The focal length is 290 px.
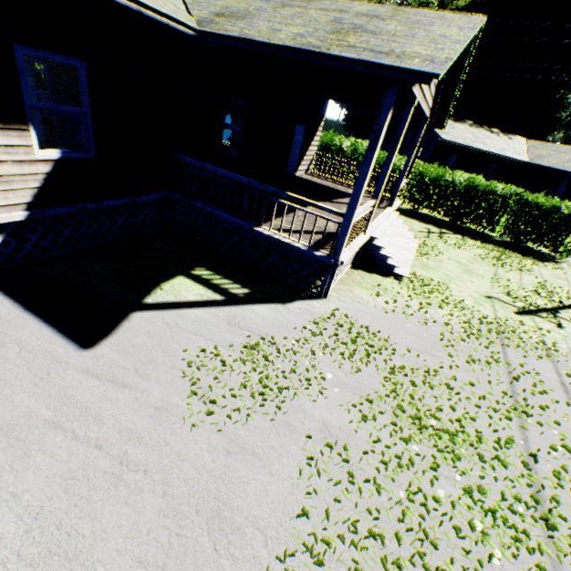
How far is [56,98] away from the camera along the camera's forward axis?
8489 mm

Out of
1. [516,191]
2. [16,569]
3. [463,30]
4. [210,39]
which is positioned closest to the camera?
[16,569]

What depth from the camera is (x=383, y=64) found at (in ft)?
13.9

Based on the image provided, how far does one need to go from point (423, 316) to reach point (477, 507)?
4.34 metres

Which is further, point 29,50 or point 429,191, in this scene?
point 429,191

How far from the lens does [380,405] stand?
15.1 feet

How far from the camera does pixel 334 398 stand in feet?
14.9

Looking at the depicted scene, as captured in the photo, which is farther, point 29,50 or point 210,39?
point 210,39

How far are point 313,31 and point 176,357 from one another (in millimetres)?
6444

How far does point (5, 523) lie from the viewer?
8.53 feet

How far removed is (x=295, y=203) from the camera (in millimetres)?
9968

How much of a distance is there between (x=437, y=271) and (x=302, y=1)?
9148 millimetres

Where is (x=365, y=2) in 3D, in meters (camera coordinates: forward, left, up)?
(8.42, -2.32, 8.19)

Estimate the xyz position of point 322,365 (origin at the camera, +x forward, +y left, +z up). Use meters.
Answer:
(5.08, -0.65, -1.40)

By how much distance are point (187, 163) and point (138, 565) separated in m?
8.15

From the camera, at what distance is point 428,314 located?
24.4ft

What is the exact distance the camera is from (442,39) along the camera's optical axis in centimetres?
549

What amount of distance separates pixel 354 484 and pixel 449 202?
1748cm

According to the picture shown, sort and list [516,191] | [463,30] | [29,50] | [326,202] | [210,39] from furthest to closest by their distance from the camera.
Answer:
1. [516,191]
2. [326,202]
3. [463,30]
4. [210,39]
5. [29,50]

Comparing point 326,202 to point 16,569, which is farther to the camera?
point 326,202

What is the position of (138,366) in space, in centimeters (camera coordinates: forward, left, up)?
(427, 214, -118)

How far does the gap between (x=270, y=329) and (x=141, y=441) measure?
2.76 meters

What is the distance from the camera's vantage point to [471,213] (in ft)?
54.2
